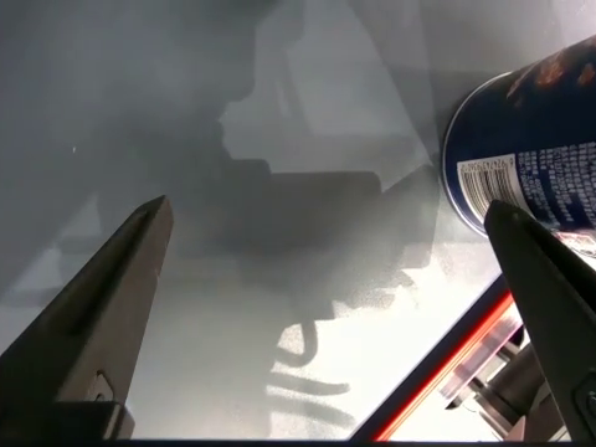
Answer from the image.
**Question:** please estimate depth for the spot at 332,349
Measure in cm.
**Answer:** 16.0 cm

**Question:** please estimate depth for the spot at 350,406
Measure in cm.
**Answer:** 16.2 cm

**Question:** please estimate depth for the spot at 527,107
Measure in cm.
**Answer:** 10.9 cm

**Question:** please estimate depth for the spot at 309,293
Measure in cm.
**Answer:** 15.8 cm

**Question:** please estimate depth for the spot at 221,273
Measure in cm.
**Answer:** 15.6 cm

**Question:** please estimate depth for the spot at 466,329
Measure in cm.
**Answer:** 16.3 cm

